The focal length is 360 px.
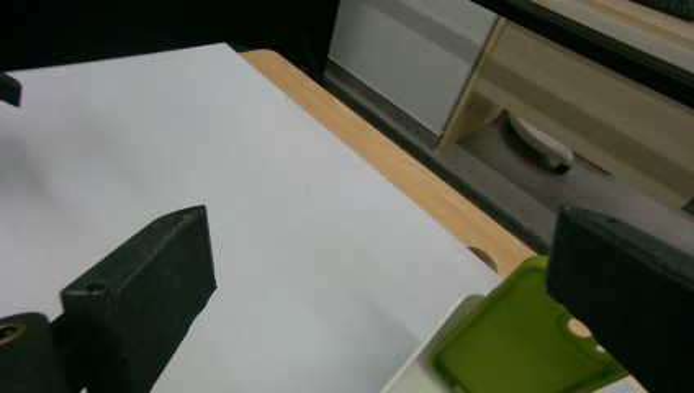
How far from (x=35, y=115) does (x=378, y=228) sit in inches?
16.50

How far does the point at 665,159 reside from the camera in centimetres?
107.6

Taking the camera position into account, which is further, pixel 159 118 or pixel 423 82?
pixel 423 82

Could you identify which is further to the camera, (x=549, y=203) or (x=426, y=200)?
(x=549, y=203)

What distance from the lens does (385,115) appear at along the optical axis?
68.54 inches

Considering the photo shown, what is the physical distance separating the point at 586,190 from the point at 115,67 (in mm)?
1872

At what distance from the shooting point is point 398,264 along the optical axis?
37.4 centimetres

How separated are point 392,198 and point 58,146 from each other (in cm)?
38.0

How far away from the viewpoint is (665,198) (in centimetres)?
111.2

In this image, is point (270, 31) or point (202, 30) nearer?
point (202, 30)

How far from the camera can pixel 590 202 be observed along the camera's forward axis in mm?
1600

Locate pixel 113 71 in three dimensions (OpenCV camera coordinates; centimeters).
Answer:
(-33.2, -17.8, 50.4)

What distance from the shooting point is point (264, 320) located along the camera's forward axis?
0.994 ft

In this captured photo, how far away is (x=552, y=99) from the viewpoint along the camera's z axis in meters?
1.233

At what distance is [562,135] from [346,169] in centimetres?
112.1

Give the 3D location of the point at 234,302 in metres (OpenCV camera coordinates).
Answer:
(-0.097, 0.092, 0.308)

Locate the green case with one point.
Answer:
[513,338]

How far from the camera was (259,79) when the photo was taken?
57.1cm
